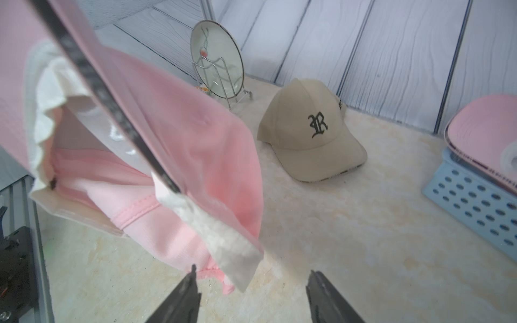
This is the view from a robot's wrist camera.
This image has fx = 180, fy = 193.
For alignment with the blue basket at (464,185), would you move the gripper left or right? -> Right
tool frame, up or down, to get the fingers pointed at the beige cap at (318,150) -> Down
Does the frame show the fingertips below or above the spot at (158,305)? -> Above
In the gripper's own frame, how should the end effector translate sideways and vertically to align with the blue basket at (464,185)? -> Right 28.0 cm / down 3.6 cm
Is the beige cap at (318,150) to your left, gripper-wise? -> No
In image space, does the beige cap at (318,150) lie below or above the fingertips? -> Above
